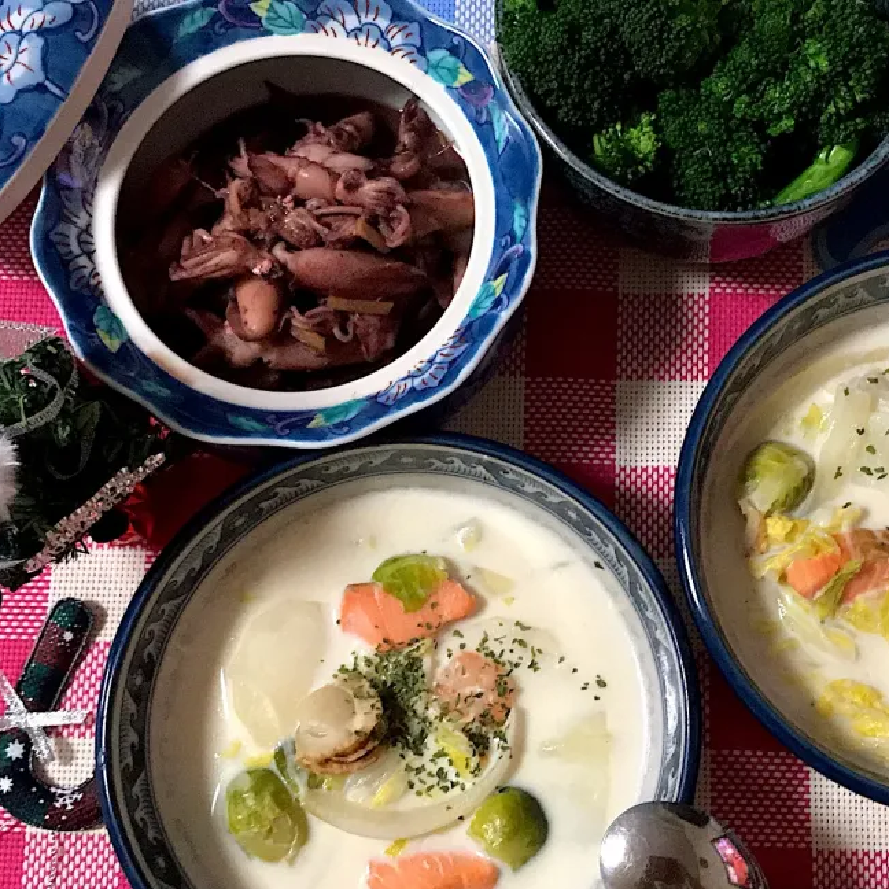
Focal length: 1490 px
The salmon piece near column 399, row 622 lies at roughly 46 centimeters from the camera.
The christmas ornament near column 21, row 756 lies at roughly 47 centimeters from the camera.
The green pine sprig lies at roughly 42 centimeters from the camera.
